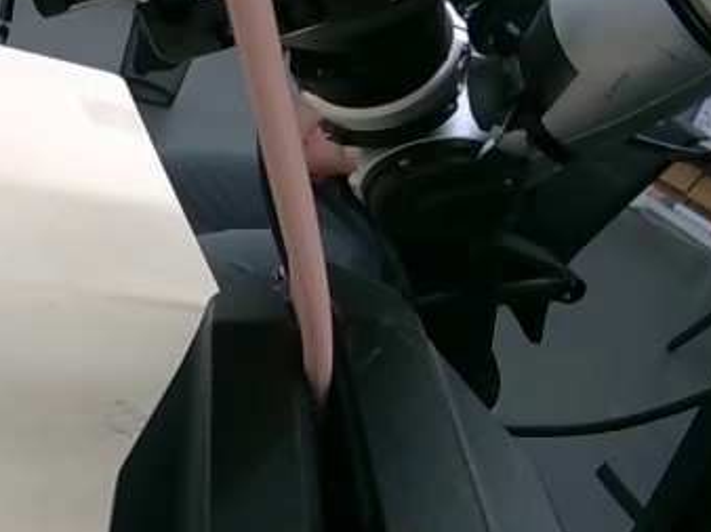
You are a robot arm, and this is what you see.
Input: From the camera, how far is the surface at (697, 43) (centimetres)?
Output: The surface at (697, 43) sits about 30 centimetres away.
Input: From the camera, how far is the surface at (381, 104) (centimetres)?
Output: The surface at (381, 104) sits about 31 centimetres away.
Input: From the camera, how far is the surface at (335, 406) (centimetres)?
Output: The surface at (335, 406) sits about 7 centimetres away.
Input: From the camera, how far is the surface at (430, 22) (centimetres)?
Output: The surface at (430, 22) sits about 28 centimetres away.
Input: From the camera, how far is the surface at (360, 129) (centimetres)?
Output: The surface at (360, 129) sits about 32 centimetres away.
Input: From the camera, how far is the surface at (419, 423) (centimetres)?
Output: The surface at (419, 423) sits about 7 centimetres away.
